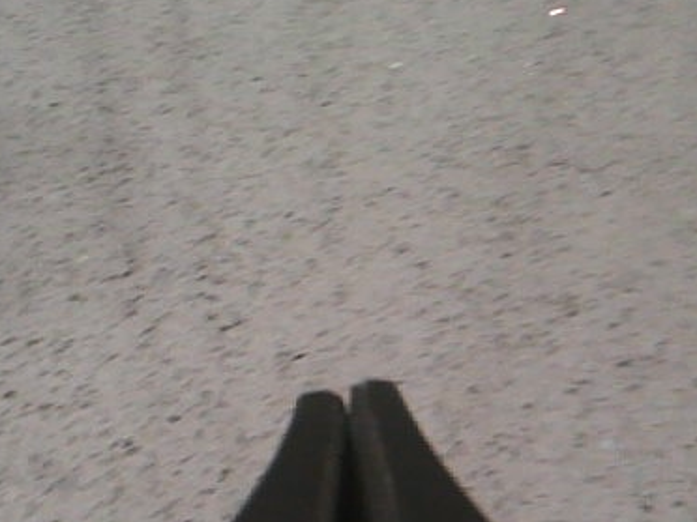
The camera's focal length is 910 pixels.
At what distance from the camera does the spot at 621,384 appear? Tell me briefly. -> The distance from the camera to the spot at 621,384 is 22.7 centimeters.
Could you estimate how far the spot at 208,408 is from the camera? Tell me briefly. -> The depth of the spot at 208,408 is 22.5 centimeters.
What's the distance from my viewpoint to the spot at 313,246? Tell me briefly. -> The range from the camera to the spot at 313,246 is 26.7 centimeters.
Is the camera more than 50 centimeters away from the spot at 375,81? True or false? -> False
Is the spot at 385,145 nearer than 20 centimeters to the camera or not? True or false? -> False
